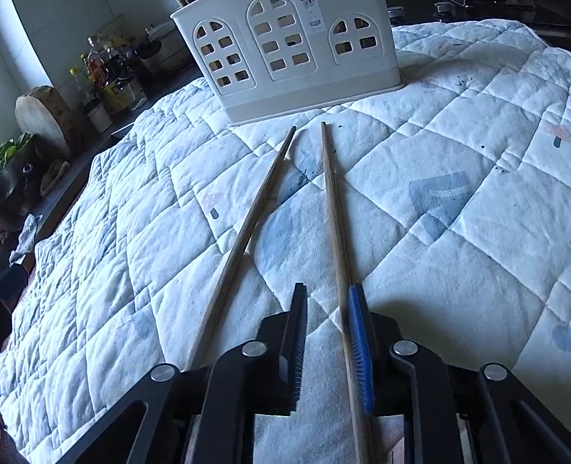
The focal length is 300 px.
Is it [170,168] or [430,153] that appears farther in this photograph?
[170,168]

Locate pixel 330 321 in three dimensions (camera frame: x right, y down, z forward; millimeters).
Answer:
(20, 42, 135)

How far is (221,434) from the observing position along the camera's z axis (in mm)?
52

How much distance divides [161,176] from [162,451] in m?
0.30

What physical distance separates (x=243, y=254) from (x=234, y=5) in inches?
8.24

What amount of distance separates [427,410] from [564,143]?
20.6 centimetres

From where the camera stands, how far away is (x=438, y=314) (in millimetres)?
114

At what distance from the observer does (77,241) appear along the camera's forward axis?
308mm

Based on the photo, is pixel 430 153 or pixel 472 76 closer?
pixel 430 153

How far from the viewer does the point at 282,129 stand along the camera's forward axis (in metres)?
0.27

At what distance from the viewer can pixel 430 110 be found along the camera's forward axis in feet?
0.68

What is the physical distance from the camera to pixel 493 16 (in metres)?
0.39

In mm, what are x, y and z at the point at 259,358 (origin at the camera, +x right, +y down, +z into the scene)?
(-8, 35, 78)

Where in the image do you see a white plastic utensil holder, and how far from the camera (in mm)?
(296,49), 230 mm

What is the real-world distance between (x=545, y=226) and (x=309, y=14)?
233 mm

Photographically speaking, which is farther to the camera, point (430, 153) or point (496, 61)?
point (496, 61)

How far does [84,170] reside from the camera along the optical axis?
639 mm

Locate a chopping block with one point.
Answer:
(44, 117)

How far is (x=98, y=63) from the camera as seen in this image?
69.6 centimetres

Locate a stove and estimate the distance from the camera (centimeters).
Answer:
(485,0), 41.7 centimeters
